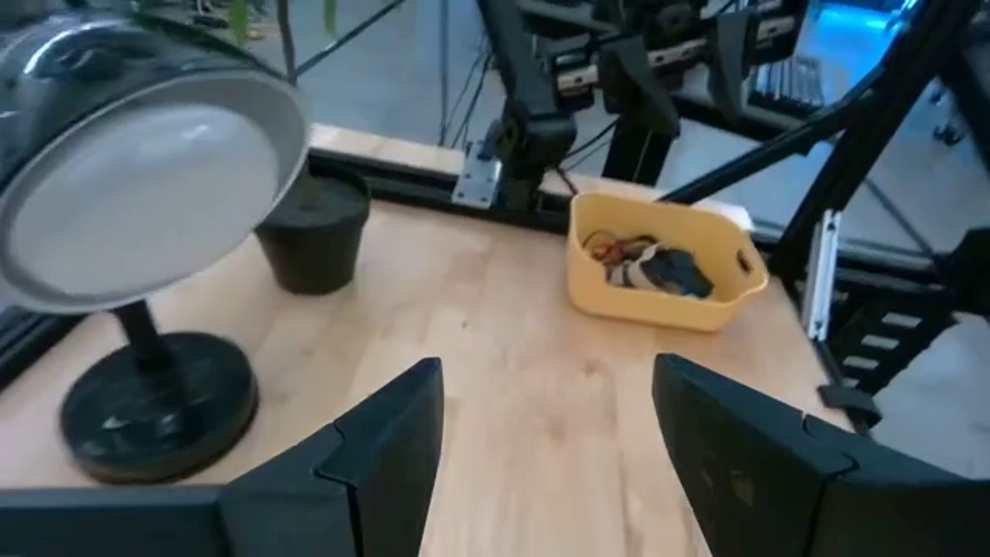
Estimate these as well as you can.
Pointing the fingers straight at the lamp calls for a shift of 12.4 centimetres left and 4.9 centimetres up.
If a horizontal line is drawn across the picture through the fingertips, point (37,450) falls below it.
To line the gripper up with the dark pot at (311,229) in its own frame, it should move 17.6 centimetres left and 5.0 centimetres down.
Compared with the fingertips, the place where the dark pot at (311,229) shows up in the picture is higher.
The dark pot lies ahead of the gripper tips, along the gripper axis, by 33.2 centimetres.
